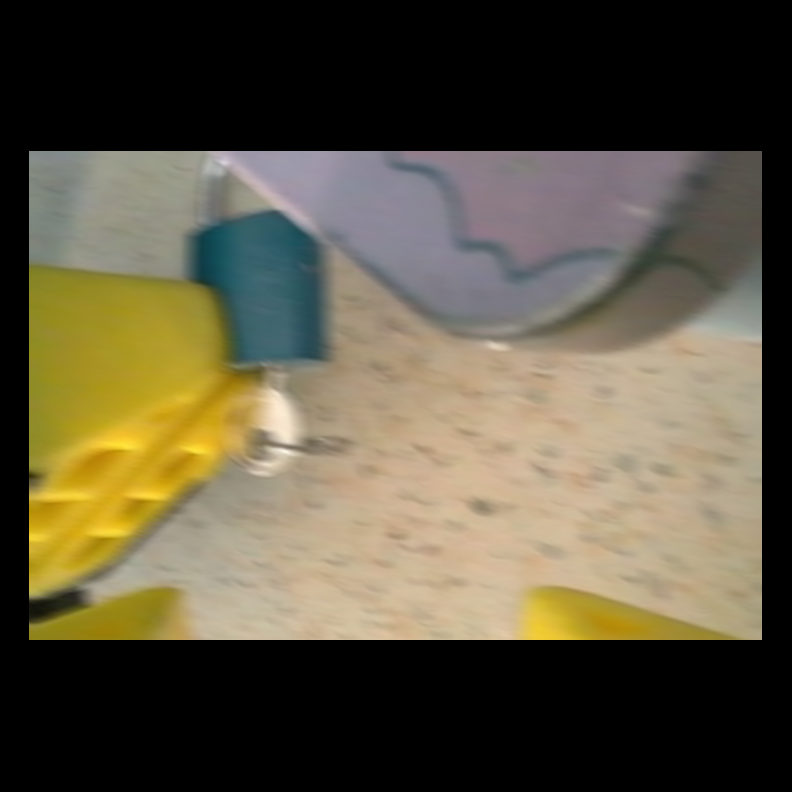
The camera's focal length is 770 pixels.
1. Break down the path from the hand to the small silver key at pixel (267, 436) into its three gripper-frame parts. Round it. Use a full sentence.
For the tool tip to get to the small silver key at pixel (267, 436), move it 1 cm to the left, 0 cm up and 4 cm forward.
